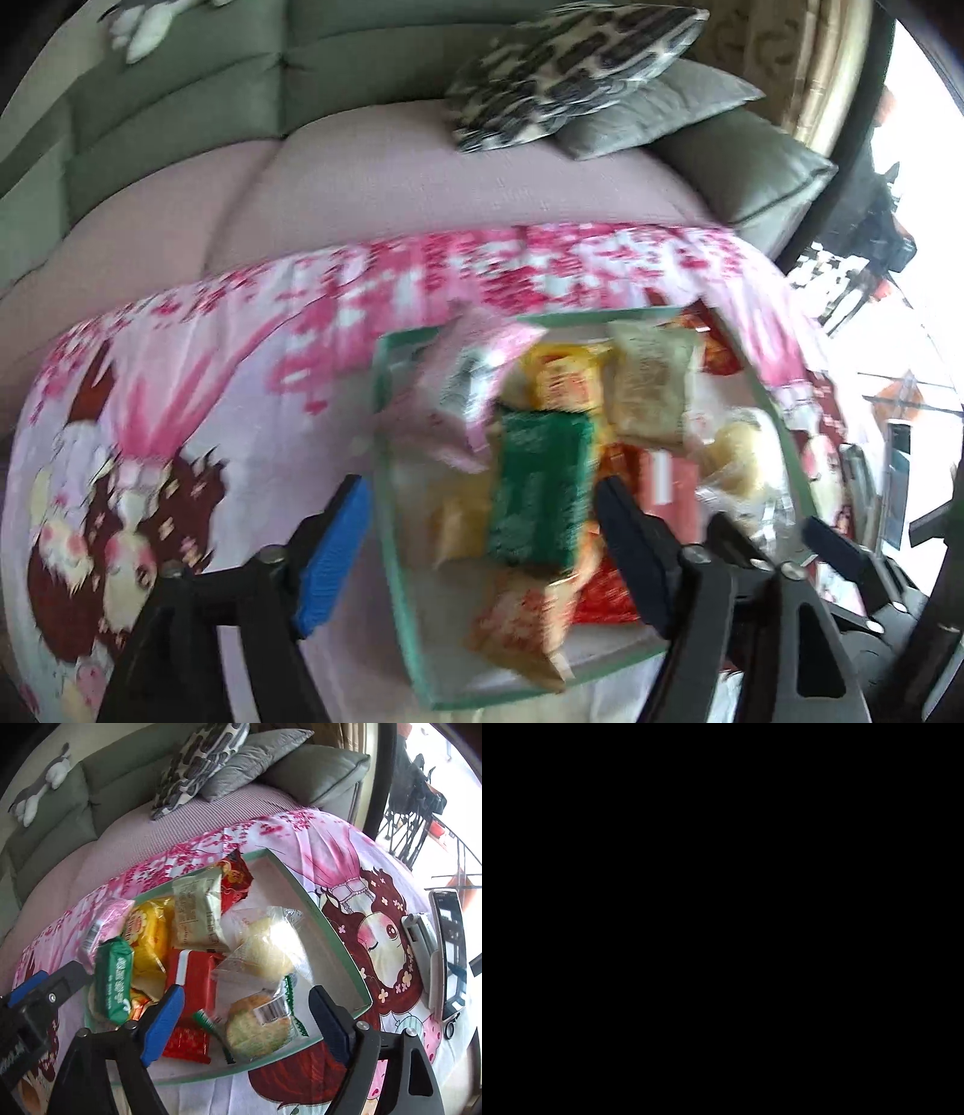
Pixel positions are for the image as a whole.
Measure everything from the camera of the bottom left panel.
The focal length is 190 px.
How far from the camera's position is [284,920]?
0.509 ft

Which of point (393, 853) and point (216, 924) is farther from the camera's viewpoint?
point (393, 853)

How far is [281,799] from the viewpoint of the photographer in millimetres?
432

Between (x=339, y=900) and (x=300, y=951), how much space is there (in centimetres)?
11.7

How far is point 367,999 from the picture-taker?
124mm

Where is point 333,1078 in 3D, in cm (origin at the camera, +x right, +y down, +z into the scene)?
(8.4, 14.2, 10.7)

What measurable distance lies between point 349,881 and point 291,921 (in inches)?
5.81

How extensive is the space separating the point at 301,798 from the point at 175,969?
505mm

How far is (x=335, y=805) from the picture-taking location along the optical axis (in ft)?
1.438

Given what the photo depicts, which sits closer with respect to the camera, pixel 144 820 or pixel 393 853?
pixel 144 820

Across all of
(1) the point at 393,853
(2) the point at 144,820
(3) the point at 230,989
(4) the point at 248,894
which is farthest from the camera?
(1) the point at 393,853

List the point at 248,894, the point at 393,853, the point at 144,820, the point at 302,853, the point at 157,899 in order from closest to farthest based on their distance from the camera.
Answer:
the point at 157,899 < the point at 248,894 < the point at 302,853 < the point at 144,820 < the point at 393,853

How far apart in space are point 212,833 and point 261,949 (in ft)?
0.977

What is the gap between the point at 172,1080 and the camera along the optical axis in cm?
12.2

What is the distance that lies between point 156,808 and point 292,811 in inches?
14.63

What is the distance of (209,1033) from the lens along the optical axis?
14.5 cm

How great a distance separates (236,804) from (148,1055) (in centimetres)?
50.4

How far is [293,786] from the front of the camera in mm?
418

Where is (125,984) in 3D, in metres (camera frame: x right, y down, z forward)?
(-0.103, 0.056, 0.136)

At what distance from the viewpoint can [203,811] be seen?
41.2 cm

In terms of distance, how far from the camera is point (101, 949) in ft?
0.472

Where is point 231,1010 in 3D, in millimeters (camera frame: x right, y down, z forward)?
(-8, 69, 131)

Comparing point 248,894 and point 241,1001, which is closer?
point 241,1001
